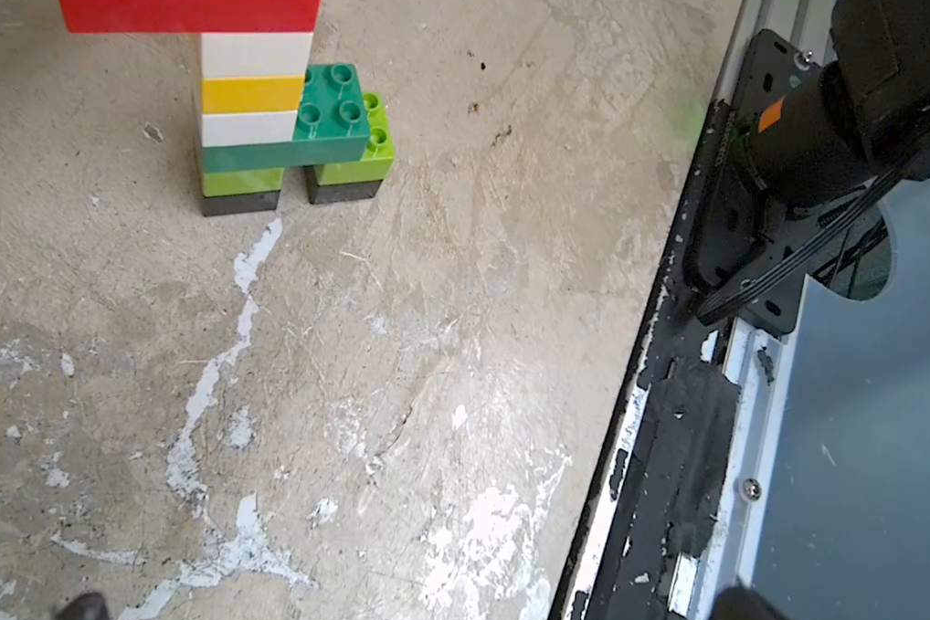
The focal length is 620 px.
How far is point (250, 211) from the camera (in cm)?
27.4
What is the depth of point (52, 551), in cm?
21.9
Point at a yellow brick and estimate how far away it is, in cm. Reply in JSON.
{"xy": [256, 93], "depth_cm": 19.5}
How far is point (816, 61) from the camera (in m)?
0.433
